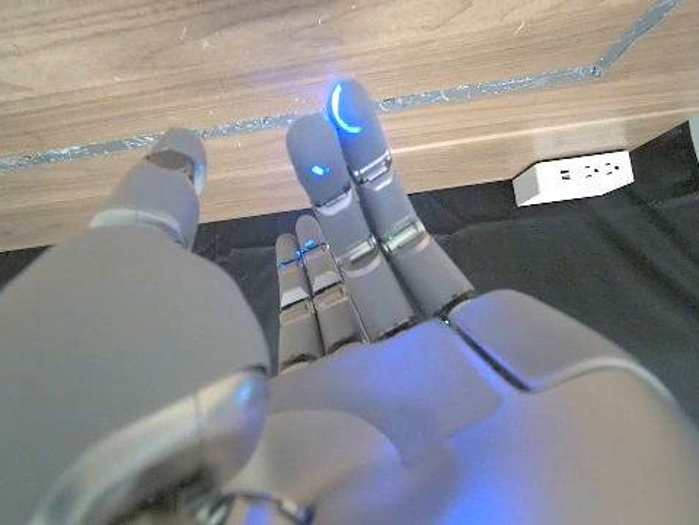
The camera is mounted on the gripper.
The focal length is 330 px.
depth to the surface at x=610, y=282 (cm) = 52
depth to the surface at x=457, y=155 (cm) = 43
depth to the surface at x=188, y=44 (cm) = 20
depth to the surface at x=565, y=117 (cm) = 37
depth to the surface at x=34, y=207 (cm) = 39
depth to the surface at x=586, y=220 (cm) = 55
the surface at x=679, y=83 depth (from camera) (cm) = 34
